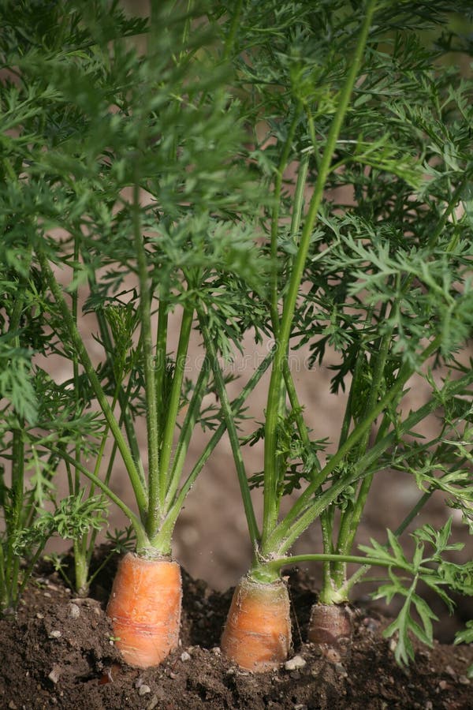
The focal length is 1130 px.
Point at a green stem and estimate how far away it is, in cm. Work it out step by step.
Position in the image: (148, 361)
Opposite edges: (136, 179), (153, 520)
Size in pixels = √((153 - 136)² + (520 - 179)²) = 341 px
Real size ≈ 15.2 cm
Distance from the camera = focal length · real size / size in pixels = 1130 · 15.2 / 341 = 50.4 cm
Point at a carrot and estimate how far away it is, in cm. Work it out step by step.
Position in the image: (146, 609)
Opposite edges: (143, 667), (147, 559)
Size in pixels = √((147 - 143)² + (667 - 559)²) = 108 px
Real size ≈ 5.3 cm
Distance from the camera = focal length · real size / size in pixels = 1130 · 5.3 / 108 = 55.5 cm
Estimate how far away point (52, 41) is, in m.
0.52
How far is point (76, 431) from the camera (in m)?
0.51
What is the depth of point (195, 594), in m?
0.64
